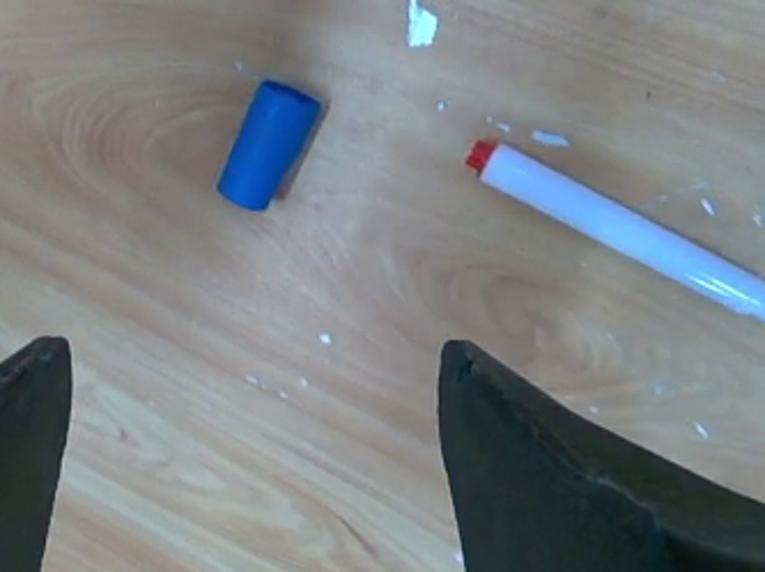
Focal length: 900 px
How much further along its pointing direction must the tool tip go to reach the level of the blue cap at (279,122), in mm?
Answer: Approximately 84 mm
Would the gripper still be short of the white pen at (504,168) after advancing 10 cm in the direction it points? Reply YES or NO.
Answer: NO
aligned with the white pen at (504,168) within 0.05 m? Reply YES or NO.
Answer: NO
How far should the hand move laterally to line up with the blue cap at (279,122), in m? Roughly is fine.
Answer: 0.01 m right
